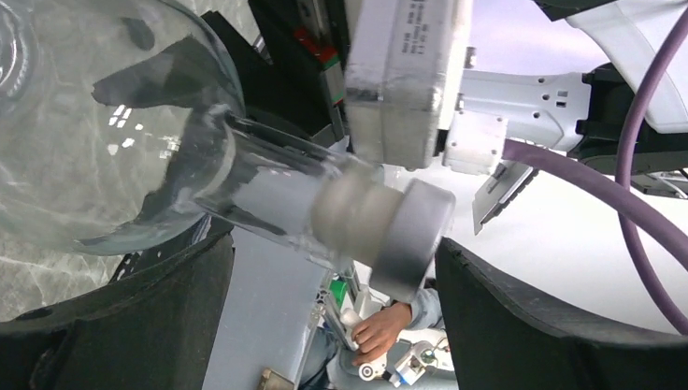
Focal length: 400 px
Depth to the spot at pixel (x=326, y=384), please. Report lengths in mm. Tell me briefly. Approximately 1063 mm.
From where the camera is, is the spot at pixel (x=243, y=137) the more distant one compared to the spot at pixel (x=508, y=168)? no
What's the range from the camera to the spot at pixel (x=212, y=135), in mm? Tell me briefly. I'd estimate 134 mm.
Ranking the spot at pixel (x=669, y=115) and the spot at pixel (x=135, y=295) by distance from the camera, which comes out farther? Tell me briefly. The more distant is the spot at pixel (x=669, y=115).
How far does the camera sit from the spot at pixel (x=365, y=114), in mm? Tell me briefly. Its depth is about 102 mm.
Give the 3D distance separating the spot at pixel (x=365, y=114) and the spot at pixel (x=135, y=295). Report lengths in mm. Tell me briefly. Close to 68 mm.
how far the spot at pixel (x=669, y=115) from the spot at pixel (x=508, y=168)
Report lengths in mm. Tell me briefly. About 582 mm.
